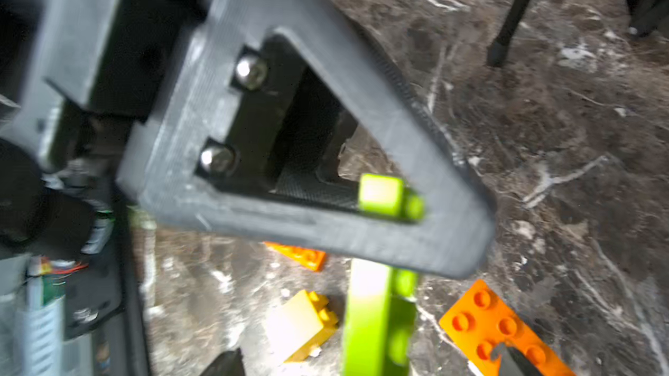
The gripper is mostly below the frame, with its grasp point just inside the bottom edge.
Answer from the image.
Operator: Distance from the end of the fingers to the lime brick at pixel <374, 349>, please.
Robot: 0.013 m
